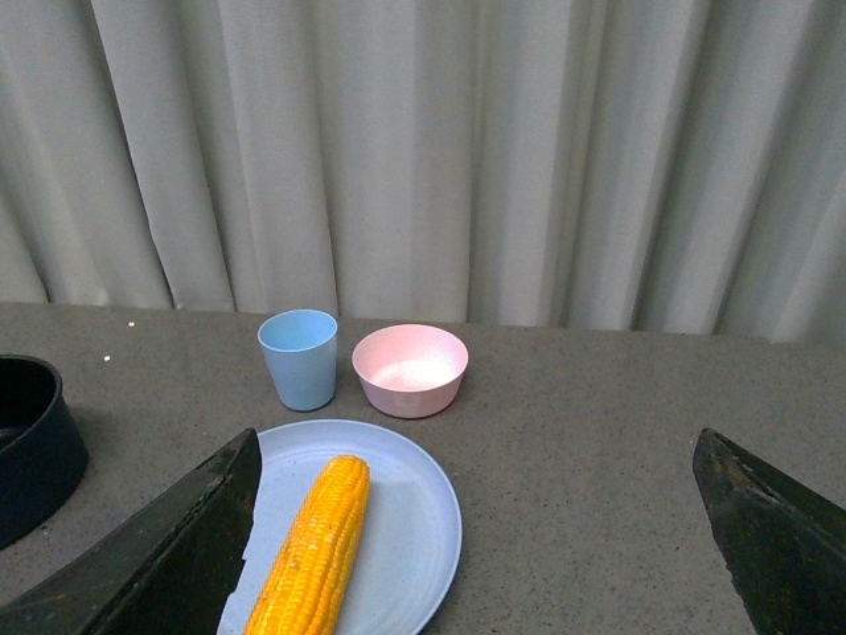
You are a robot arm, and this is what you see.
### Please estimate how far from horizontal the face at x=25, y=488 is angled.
Approximately 83°

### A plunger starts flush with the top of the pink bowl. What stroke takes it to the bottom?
Approximately 4 centimeters

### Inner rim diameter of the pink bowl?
Approximately 11 centimeters

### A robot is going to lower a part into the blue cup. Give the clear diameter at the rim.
Approximately 7 centimeters

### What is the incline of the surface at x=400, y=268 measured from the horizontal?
Approximately 85°

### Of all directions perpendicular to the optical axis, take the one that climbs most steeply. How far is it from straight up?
Approximately 30°

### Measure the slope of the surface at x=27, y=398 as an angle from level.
Approximately 82°

